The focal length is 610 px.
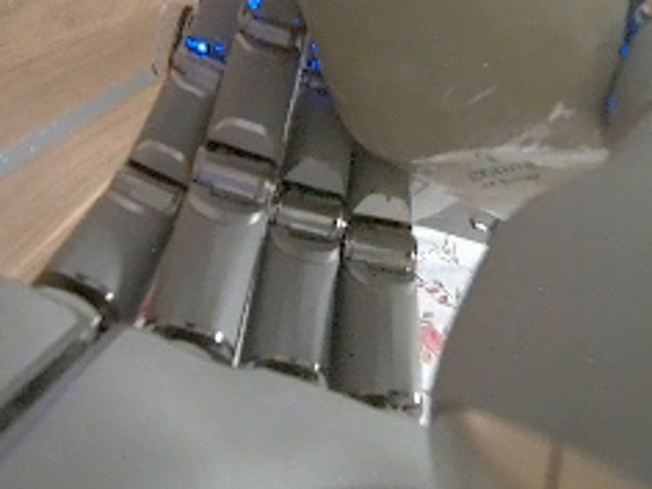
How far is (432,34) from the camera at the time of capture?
103mm

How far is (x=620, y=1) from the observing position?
0.328ft

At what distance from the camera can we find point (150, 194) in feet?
0.342

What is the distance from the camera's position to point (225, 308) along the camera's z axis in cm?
9.8

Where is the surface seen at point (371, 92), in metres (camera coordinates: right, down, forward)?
(0.008, -0.026, 0.111)

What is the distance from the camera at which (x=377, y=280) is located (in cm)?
11.3

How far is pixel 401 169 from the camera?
0.402 ft

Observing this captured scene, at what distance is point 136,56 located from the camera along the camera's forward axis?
2.360 feet

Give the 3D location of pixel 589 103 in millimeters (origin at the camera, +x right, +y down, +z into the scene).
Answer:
(44, -22, 105)

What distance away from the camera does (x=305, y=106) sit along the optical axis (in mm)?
122

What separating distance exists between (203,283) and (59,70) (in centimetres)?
48.0

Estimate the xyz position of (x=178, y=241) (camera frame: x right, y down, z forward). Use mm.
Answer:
(-25, -1, 101)

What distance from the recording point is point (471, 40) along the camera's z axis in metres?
0.102
